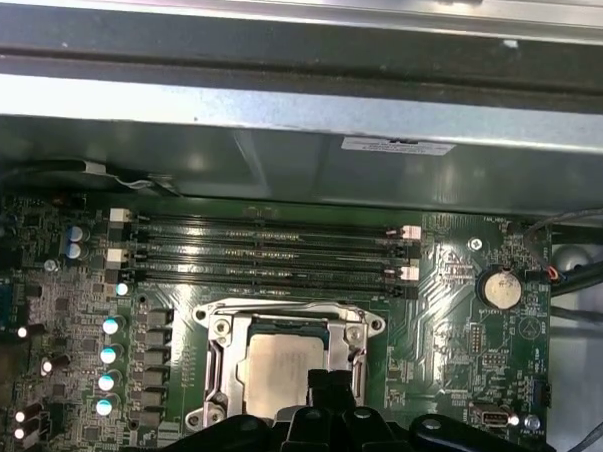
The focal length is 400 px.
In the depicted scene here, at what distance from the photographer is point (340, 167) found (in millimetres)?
138

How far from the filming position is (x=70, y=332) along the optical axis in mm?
209

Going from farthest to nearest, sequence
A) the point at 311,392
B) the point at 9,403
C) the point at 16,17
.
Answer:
the point at 9,403, the point at 311,392, the point at 16,17

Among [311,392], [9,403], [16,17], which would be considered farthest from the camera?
[9,403]

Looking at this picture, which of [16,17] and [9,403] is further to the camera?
[9,403]

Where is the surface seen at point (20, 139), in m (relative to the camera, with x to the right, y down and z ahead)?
(-0.096, -0.030, 0.135)

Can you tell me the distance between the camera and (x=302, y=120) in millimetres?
68

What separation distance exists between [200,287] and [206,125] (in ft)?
0.514

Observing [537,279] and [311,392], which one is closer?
[311,392]

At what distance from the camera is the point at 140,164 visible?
0.545ft

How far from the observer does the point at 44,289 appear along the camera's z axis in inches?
8.29

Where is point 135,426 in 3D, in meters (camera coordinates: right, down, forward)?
(-0.088, 0.106, 0.206)

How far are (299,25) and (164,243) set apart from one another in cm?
16.7

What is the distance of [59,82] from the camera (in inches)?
2.64

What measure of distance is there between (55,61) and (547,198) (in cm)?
17.7

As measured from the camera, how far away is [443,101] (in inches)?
2.69

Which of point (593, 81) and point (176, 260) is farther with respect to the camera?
point (176, 260)

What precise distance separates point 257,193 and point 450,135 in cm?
13.5

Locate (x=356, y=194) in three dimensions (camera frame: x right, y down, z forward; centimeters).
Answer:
(2.5, -1.4, 18.2)

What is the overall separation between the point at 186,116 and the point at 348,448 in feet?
0.308

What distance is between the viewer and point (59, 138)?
0.443ft

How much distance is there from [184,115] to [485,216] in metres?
0.193

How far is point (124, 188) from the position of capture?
0.680 ft
